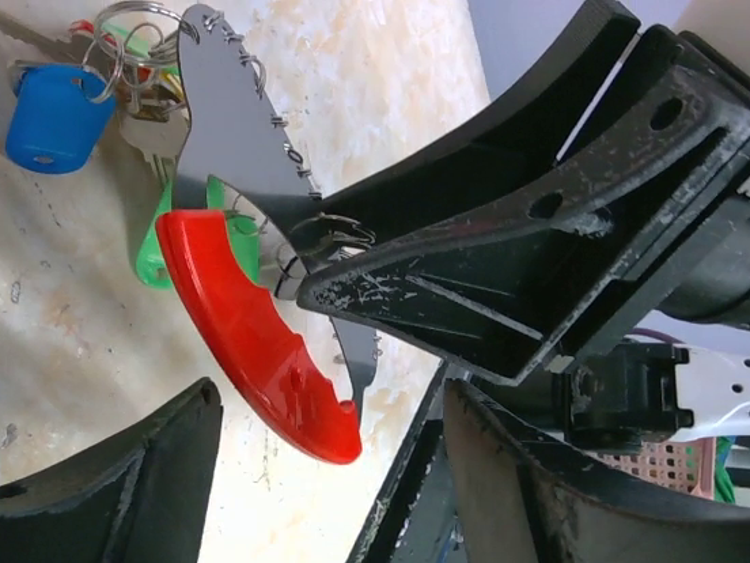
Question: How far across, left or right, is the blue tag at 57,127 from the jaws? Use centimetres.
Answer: For the blue tag at 57,127: 8.3 centimetres to the left.

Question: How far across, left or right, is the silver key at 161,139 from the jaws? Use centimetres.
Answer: For the silver key at 161,139: 5.9 centimetres to the left.

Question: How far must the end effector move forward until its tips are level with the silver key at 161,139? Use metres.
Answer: Close to 0.083 metres.

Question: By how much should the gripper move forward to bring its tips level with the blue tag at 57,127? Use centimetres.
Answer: 6.4 centimetres or so.

